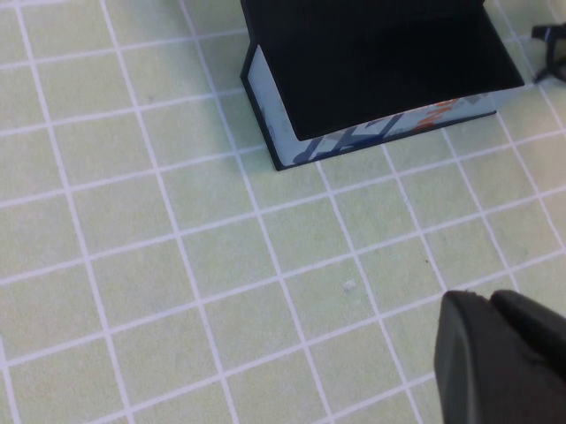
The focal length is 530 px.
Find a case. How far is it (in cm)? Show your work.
Position in the image: (381, 62)
Edge pixels: (244, 89), (491, 24)
Size in the image = sqrt((491 - 244)^2 + (89 - 24)^2) = 255 px
Actual size: about 16.5 cm
Depth = focal length * actual size / size in the image = 530 * 16.5 / 255 = 34.3 cm
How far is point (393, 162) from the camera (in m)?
0.348
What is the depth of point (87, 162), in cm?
30.2
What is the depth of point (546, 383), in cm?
7.4
